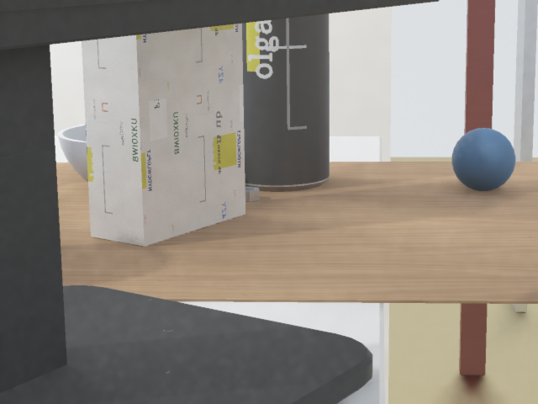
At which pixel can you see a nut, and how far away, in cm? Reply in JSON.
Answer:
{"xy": [252, 194], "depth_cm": 72.5}

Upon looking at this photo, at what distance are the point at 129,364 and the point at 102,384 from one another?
0.021 m

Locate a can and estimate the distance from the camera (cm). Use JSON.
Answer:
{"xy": [287, 103], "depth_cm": 73.8}

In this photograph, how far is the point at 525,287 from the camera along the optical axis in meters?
0.540

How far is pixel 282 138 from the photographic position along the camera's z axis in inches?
29.21

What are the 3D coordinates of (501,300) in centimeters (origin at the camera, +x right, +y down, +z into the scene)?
(10.3, 4.4, 52.1)

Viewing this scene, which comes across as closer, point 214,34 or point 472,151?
point 214,34

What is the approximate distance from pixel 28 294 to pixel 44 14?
9.5cm

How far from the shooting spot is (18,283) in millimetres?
400

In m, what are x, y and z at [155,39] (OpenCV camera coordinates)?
(-0.058, -0.084, 0.609)

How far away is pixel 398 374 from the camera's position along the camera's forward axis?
2638mm

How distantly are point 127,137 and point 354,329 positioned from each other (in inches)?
7.34

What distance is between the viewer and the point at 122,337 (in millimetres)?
452

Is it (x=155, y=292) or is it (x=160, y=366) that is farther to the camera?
(x=155, y=292)

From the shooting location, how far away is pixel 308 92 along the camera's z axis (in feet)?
2.431

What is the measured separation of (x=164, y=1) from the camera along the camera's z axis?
0.432 meters

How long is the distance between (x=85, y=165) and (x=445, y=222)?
0.227 meters

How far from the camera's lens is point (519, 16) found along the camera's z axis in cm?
301.4

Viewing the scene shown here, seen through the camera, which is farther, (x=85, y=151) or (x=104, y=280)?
(x=85, y=151)
